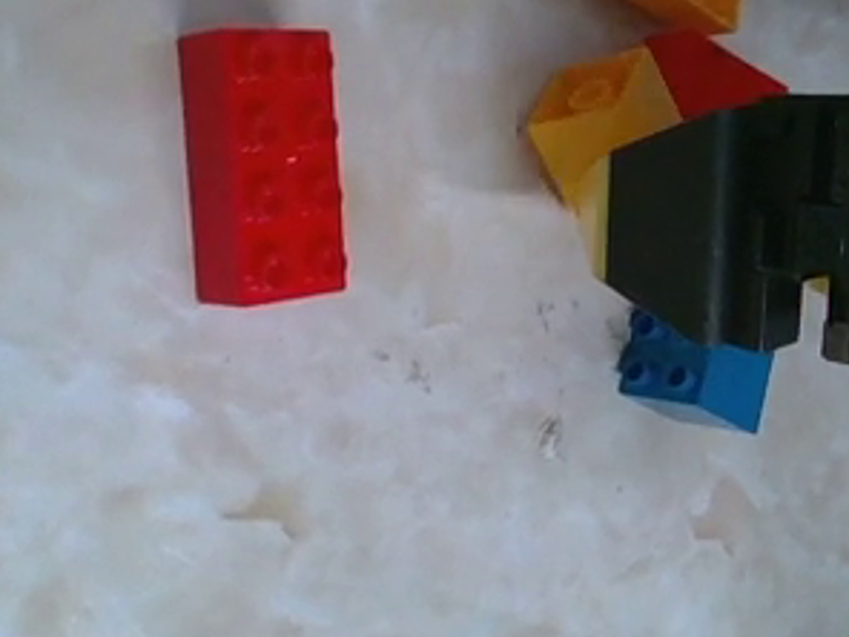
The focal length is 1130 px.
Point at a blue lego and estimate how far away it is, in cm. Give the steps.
Pixel: (695, 383)
Endpoints: (623, 352), (764, 401)
Size in the image = sqrt((764 - 623)^2 + (401 - 352)^2) = 149 px
Real size ≈ 5.0 cm
Depth = focal length * real size / size in the image = 1130 * 5.0 / 149 = 37.9 cm
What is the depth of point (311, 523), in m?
0.294
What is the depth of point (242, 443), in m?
0.280
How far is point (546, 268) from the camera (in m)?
0.356
